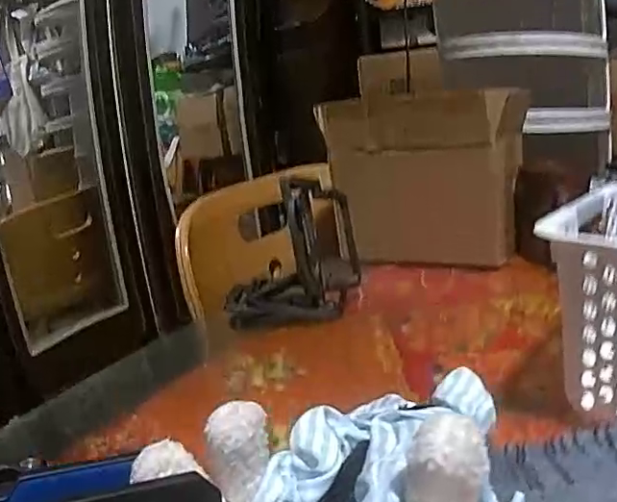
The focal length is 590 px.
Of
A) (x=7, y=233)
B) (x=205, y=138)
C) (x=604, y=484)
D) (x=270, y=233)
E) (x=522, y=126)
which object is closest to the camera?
(x=604, y=484)

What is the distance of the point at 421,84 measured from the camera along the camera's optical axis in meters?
1.260

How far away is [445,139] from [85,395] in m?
0.446

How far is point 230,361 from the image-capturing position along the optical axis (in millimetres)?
513

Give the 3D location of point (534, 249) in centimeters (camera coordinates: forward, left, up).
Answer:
(64.9, -25.9, 0.7)

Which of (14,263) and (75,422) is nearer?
(75,422)

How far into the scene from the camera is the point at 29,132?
1.487m

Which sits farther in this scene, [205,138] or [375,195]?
[205,138]

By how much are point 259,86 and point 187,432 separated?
0.870m

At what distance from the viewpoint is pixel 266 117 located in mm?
1174

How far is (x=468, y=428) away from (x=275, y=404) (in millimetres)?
321

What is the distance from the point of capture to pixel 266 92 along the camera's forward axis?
116.7 cm

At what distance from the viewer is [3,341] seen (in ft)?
2.600

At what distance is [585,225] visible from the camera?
1.223 feet

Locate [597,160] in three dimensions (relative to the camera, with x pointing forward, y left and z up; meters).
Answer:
(0.720, -0.376, 0.136)

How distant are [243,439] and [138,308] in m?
0.880

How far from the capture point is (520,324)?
49.2 cm

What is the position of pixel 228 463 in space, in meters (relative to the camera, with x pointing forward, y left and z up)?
(0.159, 0.024, -0.059)

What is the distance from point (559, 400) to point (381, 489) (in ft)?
0.901

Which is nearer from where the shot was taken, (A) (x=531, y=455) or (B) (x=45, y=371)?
(A) (x=531, y=455)

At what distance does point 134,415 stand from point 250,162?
774 millimetres

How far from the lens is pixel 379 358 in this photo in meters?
0.471

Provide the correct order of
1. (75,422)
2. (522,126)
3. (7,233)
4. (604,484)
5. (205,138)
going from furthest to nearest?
(205,138)
(7,233)
(522,126)
(75,422)
(604,484)
